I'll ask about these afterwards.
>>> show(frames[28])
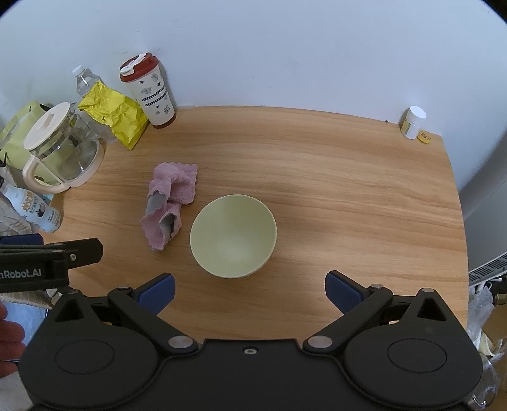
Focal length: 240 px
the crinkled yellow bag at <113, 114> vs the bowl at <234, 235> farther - The crinkled yellow bag.
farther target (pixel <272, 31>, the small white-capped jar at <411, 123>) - The small white-capped jar at <411, 123>.
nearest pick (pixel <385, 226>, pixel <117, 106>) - Pixel <385, 226>.
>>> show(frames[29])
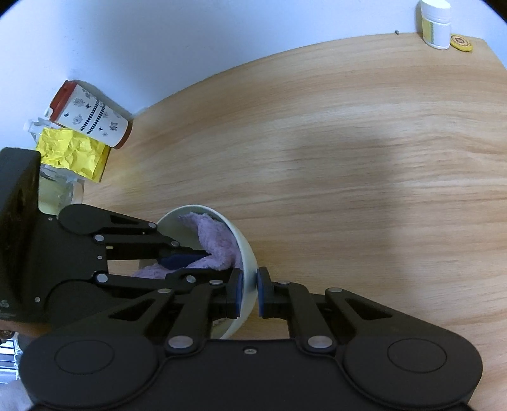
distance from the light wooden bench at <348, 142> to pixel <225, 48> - 23 cm.
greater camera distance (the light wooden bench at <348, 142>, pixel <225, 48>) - Pixel <225, 48>.
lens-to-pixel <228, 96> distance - 30 cm.
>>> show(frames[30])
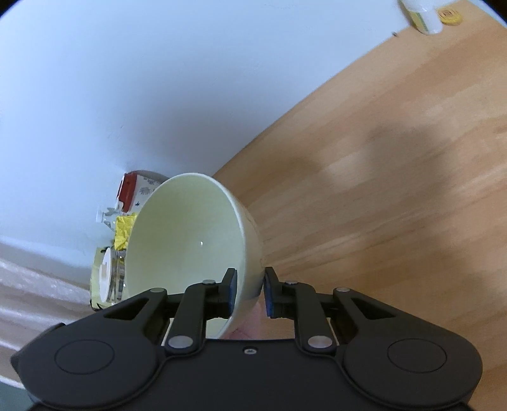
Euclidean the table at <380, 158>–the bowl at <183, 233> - 21 cm.
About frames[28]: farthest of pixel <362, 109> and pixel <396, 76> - Pixel <362, 109>.
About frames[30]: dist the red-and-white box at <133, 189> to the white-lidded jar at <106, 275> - 26 cm.
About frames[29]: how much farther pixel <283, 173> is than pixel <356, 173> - 3 cm.
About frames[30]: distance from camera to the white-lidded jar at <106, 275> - 51 cm.
